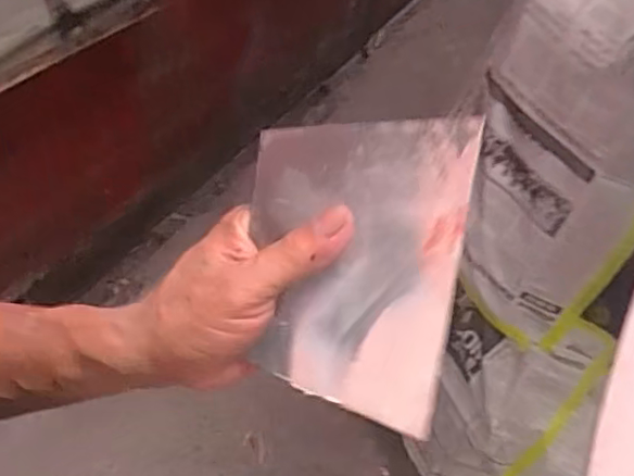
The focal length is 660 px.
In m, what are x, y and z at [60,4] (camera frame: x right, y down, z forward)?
(-0.419, -0.380, 1.081)

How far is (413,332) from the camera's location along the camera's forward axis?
0.989 feet

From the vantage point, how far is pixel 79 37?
1140mm

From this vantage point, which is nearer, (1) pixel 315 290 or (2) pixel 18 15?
(1) pixel 315 290

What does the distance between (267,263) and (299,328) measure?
1.65 inches

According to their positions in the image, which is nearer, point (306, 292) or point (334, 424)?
point (306, 292)

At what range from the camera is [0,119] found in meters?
1.381

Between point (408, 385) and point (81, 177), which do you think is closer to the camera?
point (408, 385)

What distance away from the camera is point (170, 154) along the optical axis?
190.2 cm

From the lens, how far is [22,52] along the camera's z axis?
1.068m

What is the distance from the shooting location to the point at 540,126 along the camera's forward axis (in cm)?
80.2

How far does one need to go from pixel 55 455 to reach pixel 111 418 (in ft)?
0.411

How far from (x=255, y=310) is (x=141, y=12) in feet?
3.552

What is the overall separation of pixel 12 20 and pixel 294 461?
1.010 meters

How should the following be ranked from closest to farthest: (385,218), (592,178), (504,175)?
(385,218) < (592,178) < (504,175)

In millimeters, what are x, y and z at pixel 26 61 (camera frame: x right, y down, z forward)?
(-470, -286, 1073)

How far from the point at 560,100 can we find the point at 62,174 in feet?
3.609

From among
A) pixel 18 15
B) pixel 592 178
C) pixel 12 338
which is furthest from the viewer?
pixel 18 15

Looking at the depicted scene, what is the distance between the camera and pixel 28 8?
1038mm

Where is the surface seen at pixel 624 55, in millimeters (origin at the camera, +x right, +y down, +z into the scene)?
(323, -191, 695)

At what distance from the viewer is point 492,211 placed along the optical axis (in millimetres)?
884

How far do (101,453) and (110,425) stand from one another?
0.058 metres

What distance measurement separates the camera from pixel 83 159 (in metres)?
1.490
